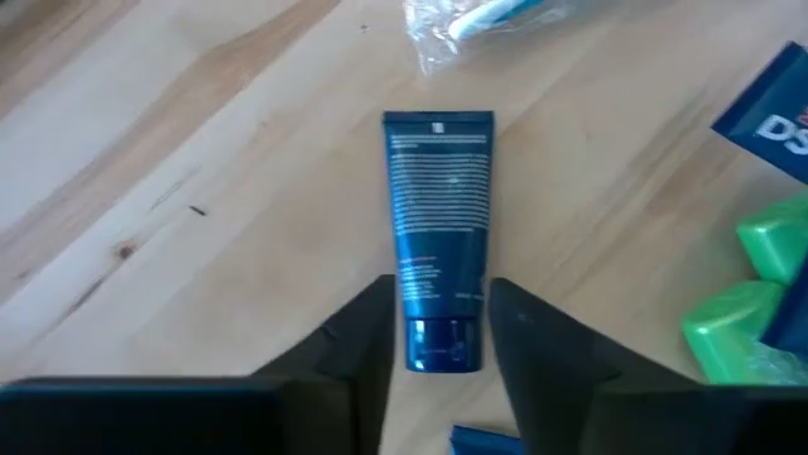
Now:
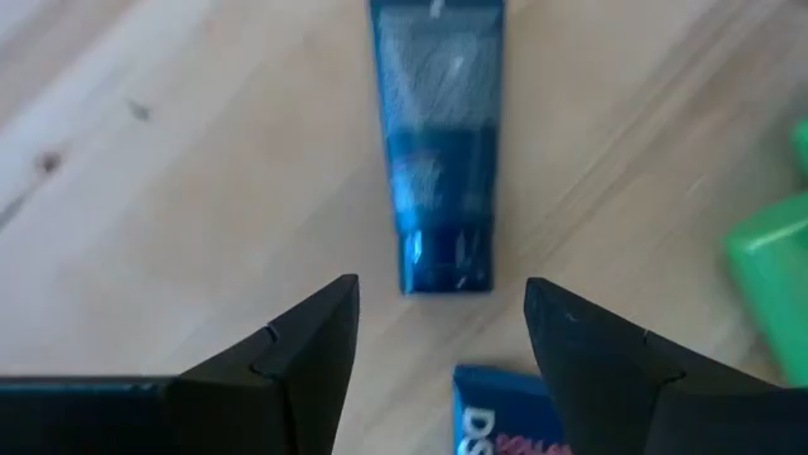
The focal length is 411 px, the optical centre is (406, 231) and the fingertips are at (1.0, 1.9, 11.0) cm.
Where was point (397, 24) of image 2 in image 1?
[406, 141]
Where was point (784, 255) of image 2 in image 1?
[729, 339]
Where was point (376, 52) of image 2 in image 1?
[389, 165]
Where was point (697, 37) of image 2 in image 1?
[655, 148]
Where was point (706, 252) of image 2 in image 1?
[664, 333]
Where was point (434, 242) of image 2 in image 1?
[433, 331]
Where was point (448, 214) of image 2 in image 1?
[444, 305]
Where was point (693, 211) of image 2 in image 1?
[654, 296]
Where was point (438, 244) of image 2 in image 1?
[435, 333]
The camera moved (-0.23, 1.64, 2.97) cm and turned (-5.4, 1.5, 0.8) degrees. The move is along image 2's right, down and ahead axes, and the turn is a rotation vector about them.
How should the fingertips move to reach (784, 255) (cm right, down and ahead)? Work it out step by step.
In image 1: (729, 339)
Lens distortion: small
Corrected for the turn = (729, 339) rotated by (5.4, -1.5, -0.8) degrees = (707, 293)
Parallax in x = 707 - 784 = -77 px
Pixels from centre = 707 - 406 = 301 px
Depth = (focal length * move right - pixels from centre * move ahead) / parallax = (411 * (-0.23) - 301 * 2.97) / (-77) = (-94.53 - 893.97) / (-77) = -988.5 / (-77) = 12.8 cm
Right of the camera ~ 12.0 cm
Down from the camera ~ 0.8 cm
Offset = (right, down, depth) - fingertips = (12.0, 0.8, 12.8) - (1.0, 1.9, 11.0) = (11.0, -1.1, 1.8) cm
Is that point where the fingertips would close? no
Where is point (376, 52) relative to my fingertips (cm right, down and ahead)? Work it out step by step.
In image 1: (389, 165)
Lens distortion: small
Corrected for the turn = (389, 165) rotated by (5.4, -1.5, -0.8) degrees = (377, 125)
Parallax in y = 125 - 52 = 73 px
Pixels from centre = 125 - 231 = -106 px
Depth = (focal length * move down - pixels from centre * move ahead) / parallax = (411 * 1.64 - (-106) * 2.97) / 73 = (674.04 - (-314.82)) / 73 = 988.86 / 73 = 13.5 cm
Right of the camera = (x - centre x) * depth / focal length = (376 - 406) * 13.5 / 411 = -1.0 cm
Down from the camera = (y - centre y) * depth / focal length = (52 - 231) * 13.5 / 411 = -5.9 cm
Offset = (right, down, depth) - fingertips = (-1.0, -5.9, 13.5) - (1.0, 1.9, 11.0) = (-2.0, -7.8, 2.5) cm
Is that point where the fingertips would close? no
